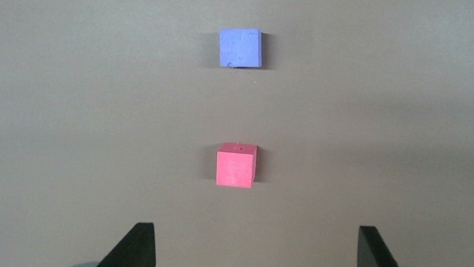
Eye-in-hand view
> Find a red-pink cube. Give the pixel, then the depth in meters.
(236, 166), 0.58 metres
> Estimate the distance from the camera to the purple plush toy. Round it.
not in frame
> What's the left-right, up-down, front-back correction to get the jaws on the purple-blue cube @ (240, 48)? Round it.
left by 0.05 metres, up by 0.13 metres, forward by 0.39 metres
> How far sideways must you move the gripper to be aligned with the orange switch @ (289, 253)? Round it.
not in view
